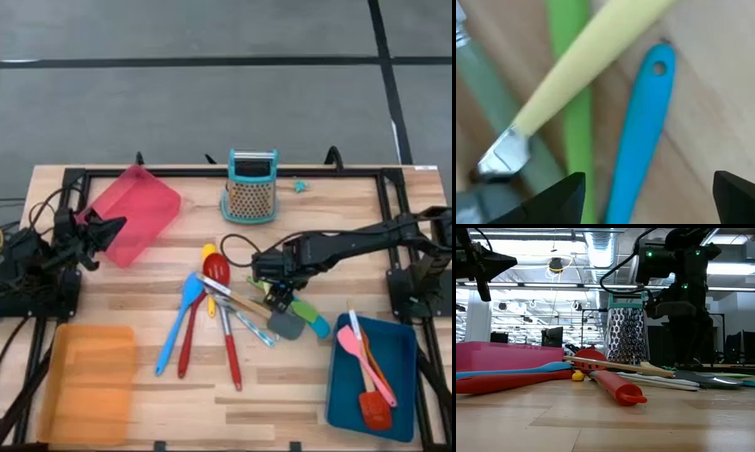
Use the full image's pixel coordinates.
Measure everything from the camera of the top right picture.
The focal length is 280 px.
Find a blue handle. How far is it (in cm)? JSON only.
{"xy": [637, 141], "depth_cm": 13.3}
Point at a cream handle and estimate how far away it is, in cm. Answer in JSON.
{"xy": [598, 48], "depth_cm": 10.0}
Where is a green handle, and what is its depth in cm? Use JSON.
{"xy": [574, 107], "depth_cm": 12.5}
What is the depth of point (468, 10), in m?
0.12
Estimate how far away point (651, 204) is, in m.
0.15
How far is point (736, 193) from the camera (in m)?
0.09
